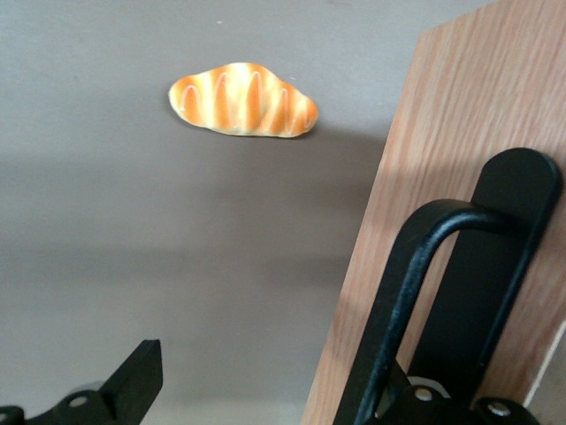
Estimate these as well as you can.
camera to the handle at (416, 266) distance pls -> I'd say 0.103 m.
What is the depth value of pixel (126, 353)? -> The depth is 0.371 m.
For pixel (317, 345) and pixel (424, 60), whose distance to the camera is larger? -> I think pixel (317, 345).
